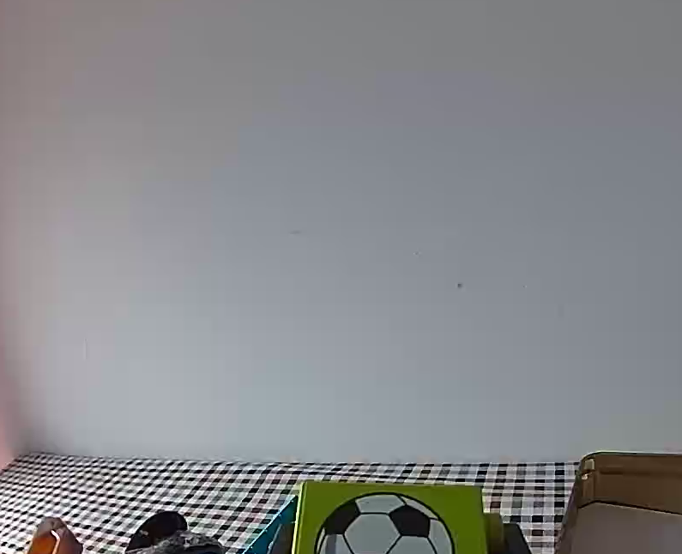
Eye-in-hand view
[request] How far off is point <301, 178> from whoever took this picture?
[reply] I'd estimate 38.4 cm.
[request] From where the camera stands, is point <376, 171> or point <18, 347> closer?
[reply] The closer one is point <376, 171>.
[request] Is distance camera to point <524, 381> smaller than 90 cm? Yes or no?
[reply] Yes.
